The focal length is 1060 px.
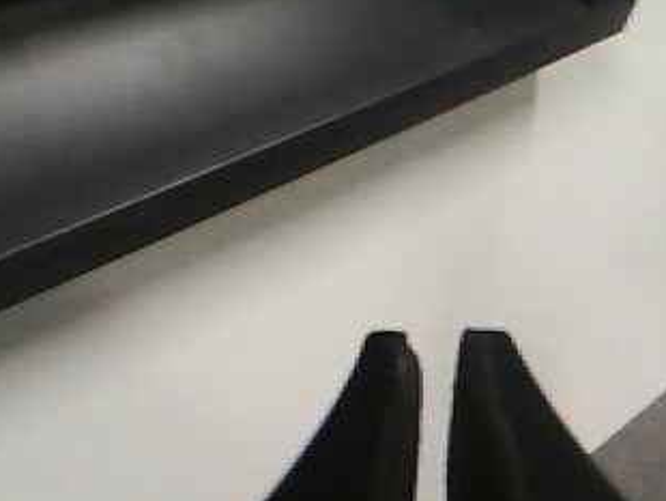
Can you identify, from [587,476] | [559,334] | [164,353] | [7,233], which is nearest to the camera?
[587,476]

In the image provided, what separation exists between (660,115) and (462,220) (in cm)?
19.1

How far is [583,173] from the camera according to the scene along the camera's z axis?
0.673m

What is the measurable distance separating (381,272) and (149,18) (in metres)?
0.213

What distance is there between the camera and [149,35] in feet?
1.424

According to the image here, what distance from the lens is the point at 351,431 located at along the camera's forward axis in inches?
3.59

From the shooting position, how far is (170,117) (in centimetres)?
43.3

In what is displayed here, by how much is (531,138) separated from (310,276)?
0.174m

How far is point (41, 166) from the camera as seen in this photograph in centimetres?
40.6

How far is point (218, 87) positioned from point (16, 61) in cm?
8.0

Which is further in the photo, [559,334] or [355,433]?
[559,334]

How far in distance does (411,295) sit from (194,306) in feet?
0.457

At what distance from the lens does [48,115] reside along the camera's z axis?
1.346 ft

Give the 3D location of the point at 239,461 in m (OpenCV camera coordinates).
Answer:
(-0.045, 0.103, 0.559)

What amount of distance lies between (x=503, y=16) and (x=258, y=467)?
26.2 cm

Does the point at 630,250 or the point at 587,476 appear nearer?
the point at 587,476

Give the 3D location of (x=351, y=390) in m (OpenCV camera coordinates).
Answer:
(0.002, 0.012, 0.099)

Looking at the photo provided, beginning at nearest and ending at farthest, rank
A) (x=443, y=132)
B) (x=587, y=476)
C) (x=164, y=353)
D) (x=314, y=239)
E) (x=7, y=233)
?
1. (x=587, y=476)
2. (x=7, y=233)
3. (x=164, y=353)
4. (x=314, y=239)
5. (x=443, y=132)

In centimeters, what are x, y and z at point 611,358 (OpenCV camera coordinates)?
(19.2, 7.4, 73.4)

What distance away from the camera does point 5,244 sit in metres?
0.394

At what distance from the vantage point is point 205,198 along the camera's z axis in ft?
1.425

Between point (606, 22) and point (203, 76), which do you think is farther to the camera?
point (606, 22)

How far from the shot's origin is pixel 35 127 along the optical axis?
0.407m
